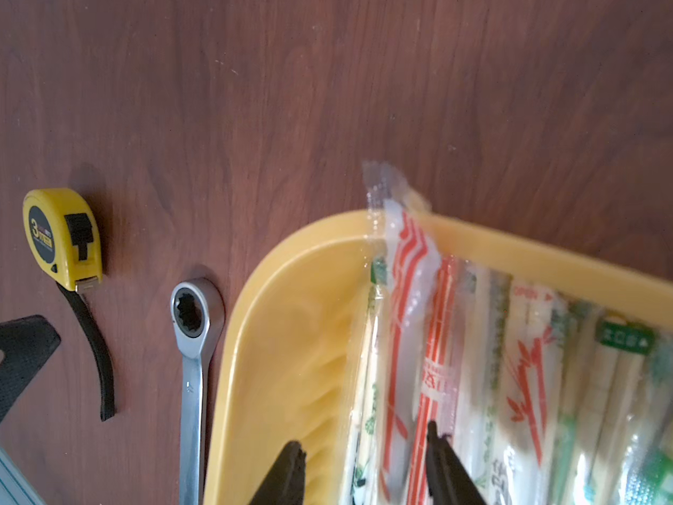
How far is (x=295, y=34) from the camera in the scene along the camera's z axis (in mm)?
150

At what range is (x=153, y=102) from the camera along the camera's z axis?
0.667 feet

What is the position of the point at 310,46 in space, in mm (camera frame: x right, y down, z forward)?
(-9, -76, 147)

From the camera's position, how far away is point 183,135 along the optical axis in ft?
0.64

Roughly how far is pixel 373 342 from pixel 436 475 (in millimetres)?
51

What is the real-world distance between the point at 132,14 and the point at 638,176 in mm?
242

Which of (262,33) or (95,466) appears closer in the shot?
(262,33)

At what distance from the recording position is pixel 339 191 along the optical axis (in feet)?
0.48

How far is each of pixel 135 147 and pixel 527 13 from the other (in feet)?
0.67

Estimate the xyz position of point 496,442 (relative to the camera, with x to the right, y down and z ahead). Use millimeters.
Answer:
(50, 55, 104)

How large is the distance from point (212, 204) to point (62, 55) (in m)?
0.15

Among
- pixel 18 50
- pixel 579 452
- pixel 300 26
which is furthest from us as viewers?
pixel 18 50

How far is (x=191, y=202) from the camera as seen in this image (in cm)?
19.6

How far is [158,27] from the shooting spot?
19.5 cm

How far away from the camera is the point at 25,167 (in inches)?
11.71

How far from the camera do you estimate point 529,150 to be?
10.8 cm

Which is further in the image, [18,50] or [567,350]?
[18,50]

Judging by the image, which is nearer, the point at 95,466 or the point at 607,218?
the point at 607,218

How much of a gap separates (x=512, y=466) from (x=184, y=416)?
0.603ft

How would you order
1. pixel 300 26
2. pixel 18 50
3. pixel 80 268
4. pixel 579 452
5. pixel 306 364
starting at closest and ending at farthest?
1. pixel 579 452
2. pixel 306 364
3. pixel 300 26
4. pixel 80 268
5. pixel 18 50

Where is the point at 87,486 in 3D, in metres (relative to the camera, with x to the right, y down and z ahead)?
(-0.199, 0.178, 0.311)

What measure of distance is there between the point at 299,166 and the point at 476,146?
74 mm

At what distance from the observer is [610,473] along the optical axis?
0.09 metres
